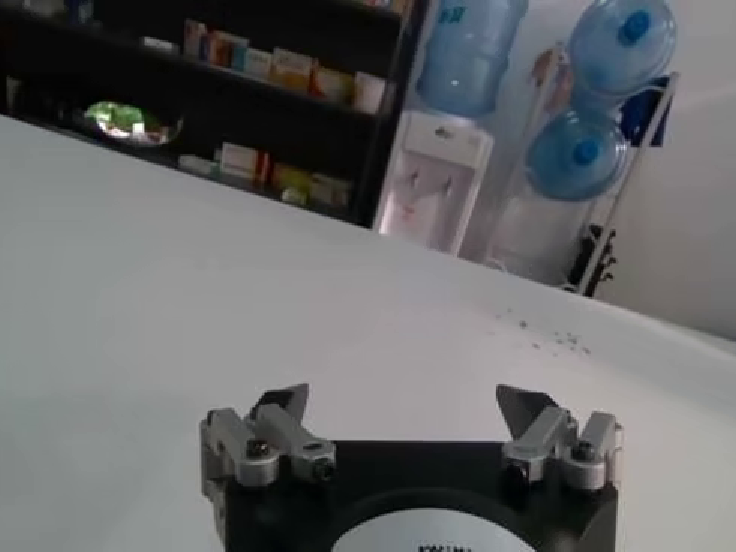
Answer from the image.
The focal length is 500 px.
Along the optical axis, point (457, 326) is offset behind point (140, 311) by 109 millimeters.
The distance separating point (448, 282) and point (390, 225) is roughly 1061 millimeters.
Point (457, 326) and point (351, 215) are 1366 millimeters apart.
Measured from the camera, point (474, 327) is 505 millimeters away.
